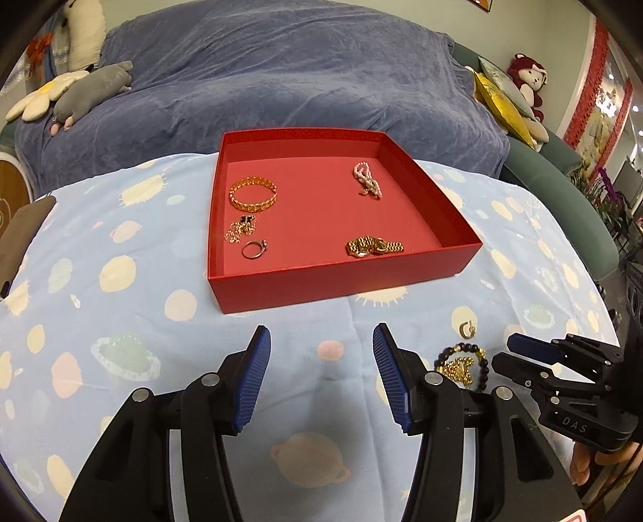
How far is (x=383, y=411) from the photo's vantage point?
0.507ft

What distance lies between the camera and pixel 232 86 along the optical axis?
24.09 inches

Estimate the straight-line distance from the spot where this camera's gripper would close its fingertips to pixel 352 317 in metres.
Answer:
0.073

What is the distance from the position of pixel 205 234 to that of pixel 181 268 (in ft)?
0.150

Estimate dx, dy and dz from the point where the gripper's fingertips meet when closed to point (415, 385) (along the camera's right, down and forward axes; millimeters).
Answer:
(32, 5, -55)

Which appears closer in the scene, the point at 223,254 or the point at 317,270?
the point at 317,270

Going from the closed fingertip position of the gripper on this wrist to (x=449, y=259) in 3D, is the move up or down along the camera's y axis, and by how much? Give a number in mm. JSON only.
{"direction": "up", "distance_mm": 45}

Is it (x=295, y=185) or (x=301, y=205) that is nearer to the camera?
(x=301, y=205)

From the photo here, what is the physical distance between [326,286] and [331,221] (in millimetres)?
101

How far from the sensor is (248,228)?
0.241 metres

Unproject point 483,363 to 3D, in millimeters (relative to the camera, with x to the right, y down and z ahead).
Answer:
(148, 87, 183)

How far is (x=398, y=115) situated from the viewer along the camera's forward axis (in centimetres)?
72.3

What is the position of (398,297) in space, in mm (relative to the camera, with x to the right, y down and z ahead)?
(68, 25, 216)

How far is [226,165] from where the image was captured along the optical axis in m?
0.292

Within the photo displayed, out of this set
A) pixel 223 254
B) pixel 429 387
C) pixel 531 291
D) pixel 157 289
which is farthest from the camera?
pixel 531 291

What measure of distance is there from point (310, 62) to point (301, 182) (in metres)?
0.930

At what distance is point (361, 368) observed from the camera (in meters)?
0.174

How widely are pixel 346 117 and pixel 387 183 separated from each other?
0.521m

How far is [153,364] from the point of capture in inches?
5.70

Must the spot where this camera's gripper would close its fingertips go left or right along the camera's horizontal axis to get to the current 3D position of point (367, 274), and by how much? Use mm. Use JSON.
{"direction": "right", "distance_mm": 34}

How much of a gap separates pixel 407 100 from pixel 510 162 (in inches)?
23.77

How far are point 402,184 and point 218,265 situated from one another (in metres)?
0.264

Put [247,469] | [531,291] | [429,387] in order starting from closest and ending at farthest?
[429,387] → [247,469] → [531,291]

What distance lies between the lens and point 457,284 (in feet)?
0.787

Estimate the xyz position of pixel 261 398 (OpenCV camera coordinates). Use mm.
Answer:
(-42, 87, 149)

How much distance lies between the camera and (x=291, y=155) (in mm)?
333

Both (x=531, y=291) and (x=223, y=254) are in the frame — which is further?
(x=531, y=291)
